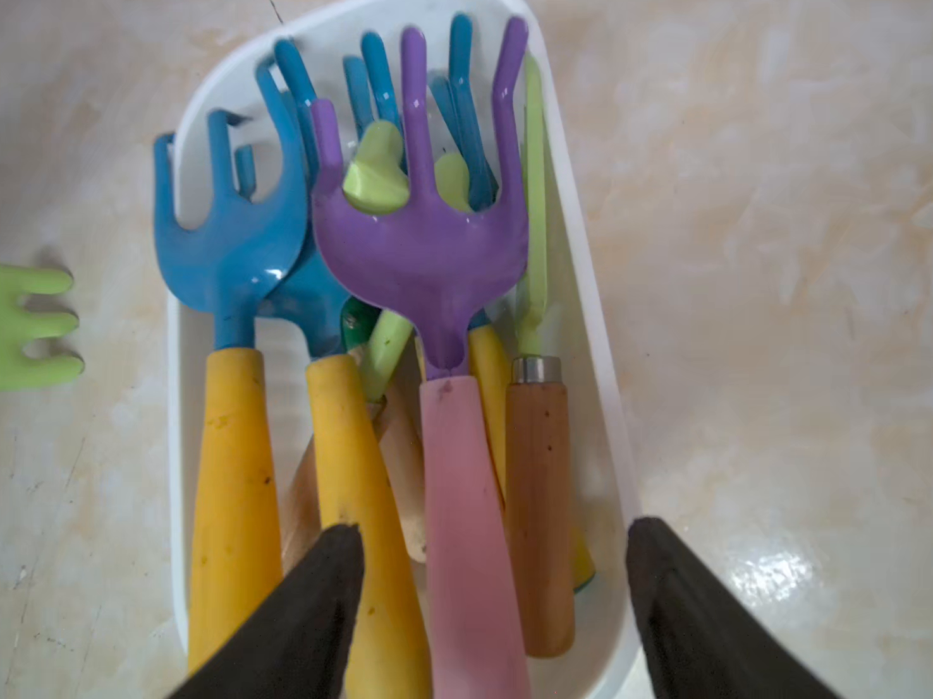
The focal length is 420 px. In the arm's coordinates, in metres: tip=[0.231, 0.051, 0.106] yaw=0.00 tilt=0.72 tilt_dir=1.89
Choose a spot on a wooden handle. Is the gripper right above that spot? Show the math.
Wooden handle: at (538, 424)
Spot straight below the gripper: (531, 510)
Offset right in the image ≈ 0.003 m
Offset up in the image ≈ 0.026 m
Image right, in the arm's axes = (cos(yaw), sin(yaw)) = (cos(0.00), sin(0.00)) = (1.000, 0.000)
Image up, in the arm's axes = (-sin(yaw), cos(yaw)) = (0.000, 1.000)
Move = offset right * image right + offset up * image up = 0.003 * (1.000, 0.000) + 0.026 * (0.000, 1.000) = (0.003, 0.026) m
Goal = tip + move = (0.231, 0.051) + (0.003, 0.026) = (0.234, 0.077) m
Distance to move = sqrt(0.003^2 + 0.026^2) = 0.026 m
Lined up (within 0.02 m)? 0.026 >= 0.02, so no
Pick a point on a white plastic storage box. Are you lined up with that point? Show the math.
White plastic storage box: at (420, 0)
Spot straight below the gripper: (531, 510)
Offset right in the image ≈ -0.039 m
Offset up in the image ≈ 0.181 m
Image right, in the arm's axes = (cos(yaw), sin(yaw)) = (cos(0.00), sin(0.00)) = (1.000, 0.000)
Image up, in the arm's axes = (-sin(yaw), cos(yaw)) = (0.000, 1.000)
Move = offset right * image right + offset up * image up = -0.039 * (1.000, 0.000) + 0.181 * (0.000, 1.000) = (-0.039, 0.181) m
Goal = tip + move = (0.231, 0.051) + (-0.039, 0.181) = (0.192, 0.232) m
Distance to move = sqrt((-0.039)^2 + 0.181^2) = 0.185 m
Lined up (within 0.02 m)? 0.185 >= 0.02, so no
